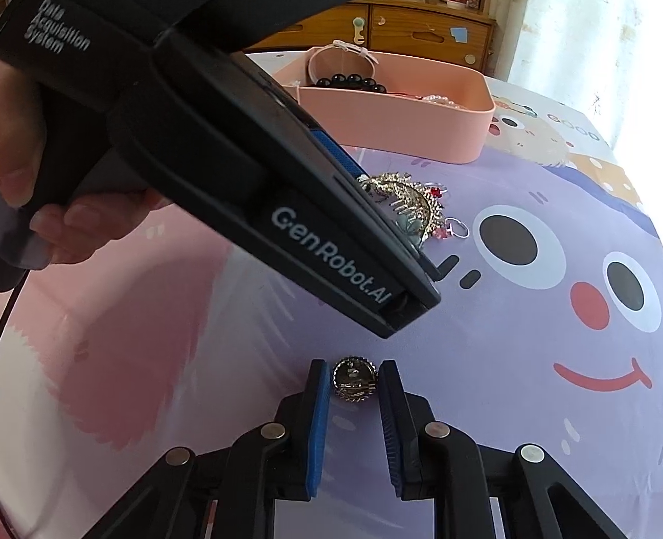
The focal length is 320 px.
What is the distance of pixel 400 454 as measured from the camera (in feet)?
0.217

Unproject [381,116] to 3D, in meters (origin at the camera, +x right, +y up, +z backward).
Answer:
(0.034, 0.110, -0.204)

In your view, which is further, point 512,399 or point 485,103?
point 485,103

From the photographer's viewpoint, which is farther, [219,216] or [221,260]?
[221,260]

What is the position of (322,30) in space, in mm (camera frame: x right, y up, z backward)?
(-40, 737, -757)

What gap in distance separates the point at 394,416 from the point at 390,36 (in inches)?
38.70

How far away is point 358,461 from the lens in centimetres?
10.7

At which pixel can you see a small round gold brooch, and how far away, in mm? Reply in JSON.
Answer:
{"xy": [355, 382], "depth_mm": 124}

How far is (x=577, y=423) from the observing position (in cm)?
10.4

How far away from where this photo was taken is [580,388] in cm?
11.4

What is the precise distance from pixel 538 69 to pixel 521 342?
57.1 cm

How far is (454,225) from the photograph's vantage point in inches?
7.04

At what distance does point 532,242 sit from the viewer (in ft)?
0.560

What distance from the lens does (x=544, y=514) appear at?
0.037 meters

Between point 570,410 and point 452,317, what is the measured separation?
3.18 inches

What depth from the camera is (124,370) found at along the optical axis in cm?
13.3

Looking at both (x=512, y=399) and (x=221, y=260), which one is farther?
(x=221, y=260)

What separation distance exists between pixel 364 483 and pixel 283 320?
0.269 ft

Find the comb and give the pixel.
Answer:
[410,199]
